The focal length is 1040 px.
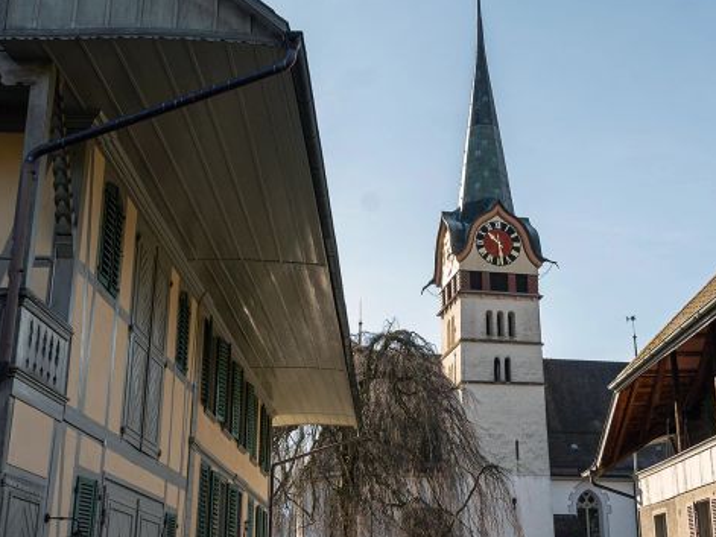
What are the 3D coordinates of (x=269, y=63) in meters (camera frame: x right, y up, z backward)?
(-0.77, 1.80, -9.19)

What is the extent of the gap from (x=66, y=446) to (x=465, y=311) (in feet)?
179

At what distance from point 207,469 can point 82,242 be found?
715cm

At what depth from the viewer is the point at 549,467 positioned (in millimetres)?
60378

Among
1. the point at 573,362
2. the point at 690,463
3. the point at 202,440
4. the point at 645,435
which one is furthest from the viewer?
the point at 573,362

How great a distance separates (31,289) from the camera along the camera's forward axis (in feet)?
27.9

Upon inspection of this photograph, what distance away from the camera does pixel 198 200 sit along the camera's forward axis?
1261cm

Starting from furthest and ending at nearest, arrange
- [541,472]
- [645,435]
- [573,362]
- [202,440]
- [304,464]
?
[573,362] → [541,472] → [304,464] → [645,435] → [202,440]

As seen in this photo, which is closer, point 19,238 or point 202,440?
point 19,238

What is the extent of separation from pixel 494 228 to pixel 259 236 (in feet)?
173

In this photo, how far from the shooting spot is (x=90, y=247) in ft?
33.1

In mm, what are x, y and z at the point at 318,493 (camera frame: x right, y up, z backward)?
(-1156, -6693, -31107)

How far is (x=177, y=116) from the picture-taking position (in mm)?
10409

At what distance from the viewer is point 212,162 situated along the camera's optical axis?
1146cm

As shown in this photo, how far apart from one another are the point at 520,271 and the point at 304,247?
5274cm

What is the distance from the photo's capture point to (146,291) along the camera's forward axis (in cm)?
1245

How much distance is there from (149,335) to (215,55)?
4493 millimetres

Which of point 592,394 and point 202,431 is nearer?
point 202,431

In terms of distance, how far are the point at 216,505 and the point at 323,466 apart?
14336 mm

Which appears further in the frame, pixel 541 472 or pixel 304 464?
pixel 541 472

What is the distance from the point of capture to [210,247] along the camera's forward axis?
14232mm

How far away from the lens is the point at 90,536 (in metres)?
10.3

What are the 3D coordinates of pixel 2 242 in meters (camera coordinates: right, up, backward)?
(-3.21, 0.23, -9.67)
